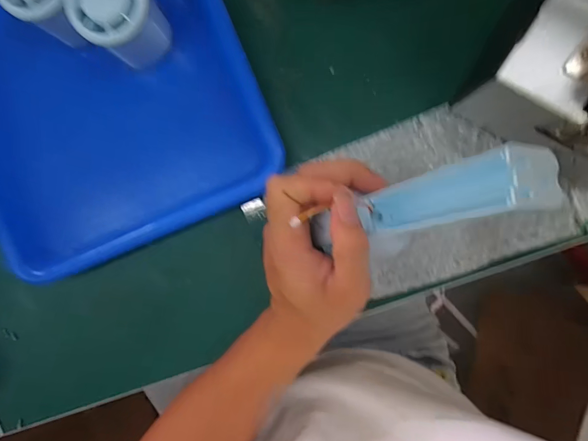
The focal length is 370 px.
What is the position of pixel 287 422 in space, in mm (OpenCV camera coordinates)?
(-7, 171, 306)

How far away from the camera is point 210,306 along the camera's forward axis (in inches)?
15.15

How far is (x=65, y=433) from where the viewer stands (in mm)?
575

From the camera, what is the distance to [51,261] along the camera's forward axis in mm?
302

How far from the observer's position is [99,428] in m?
0.62

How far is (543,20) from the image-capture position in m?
0.21

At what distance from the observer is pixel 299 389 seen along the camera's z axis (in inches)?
12.81

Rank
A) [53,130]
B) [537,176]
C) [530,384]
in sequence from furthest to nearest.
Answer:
[530,384] > [53,130] > [537,176]

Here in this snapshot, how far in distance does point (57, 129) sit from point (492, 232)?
14.97 inches

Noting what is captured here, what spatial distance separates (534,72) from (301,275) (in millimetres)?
172

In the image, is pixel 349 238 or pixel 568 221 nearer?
pixel 349 238

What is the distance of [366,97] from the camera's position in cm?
29.9

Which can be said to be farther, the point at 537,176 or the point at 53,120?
the point at 53,120

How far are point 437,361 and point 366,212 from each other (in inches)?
11.45

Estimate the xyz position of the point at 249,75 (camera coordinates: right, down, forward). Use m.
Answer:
(-0.035, -0.111, 0.283)

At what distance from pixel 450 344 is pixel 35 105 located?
103.6 centimetres

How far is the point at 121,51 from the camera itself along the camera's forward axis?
28.7 centimetres

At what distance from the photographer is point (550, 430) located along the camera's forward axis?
25.23 inches

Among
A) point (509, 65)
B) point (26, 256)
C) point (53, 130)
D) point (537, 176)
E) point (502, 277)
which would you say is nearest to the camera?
point (537, 176)

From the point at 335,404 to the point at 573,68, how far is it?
28.0 cm

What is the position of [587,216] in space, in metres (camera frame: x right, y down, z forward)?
(0.219, -0.002, 0.294)

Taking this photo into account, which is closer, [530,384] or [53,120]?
[53,120]

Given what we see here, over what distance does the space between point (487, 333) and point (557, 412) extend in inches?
12.32
